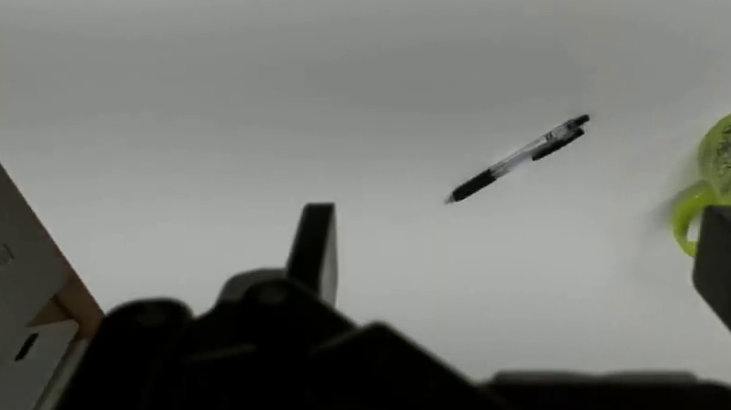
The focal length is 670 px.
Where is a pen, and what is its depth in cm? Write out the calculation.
Position in the image: (568, 130)
Edge pixels: (448, 203), (589, 119)
Size in the image = √((589 − 448)² + (203 − 119)²) = 164 px
Real size ≈ 13.6 cm
Distance = focal length × real size / size in the image = 670 × 13.6 / 164 = 55.6 cm
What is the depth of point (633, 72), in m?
0.50
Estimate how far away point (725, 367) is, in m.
0.62
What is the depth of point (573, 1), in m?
0.48
